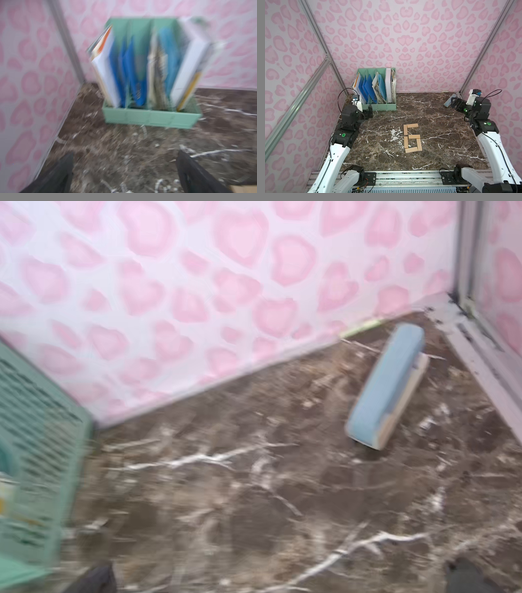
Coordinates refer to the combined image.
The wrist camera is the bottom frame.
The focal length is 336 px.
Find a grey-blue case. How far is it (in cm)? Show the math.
Location: (389, 384)
Edges: (360, 443), (421, 327)
Span in pixels = √((421 − 360)² + (443 − 327)²) = 131 px
Real span ≈ 15.1 cm
Depth = focal length × real span ÷ span in pixels = 336 × 15.1 ÷ 131 = 38.7 cm
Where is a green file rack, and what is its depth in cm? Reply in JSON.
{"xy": [13, 409], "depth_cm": 47.9}
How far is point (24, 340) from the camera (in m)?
0.506
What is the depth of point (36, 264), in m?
0.434
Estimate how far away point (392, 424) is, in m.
0.412
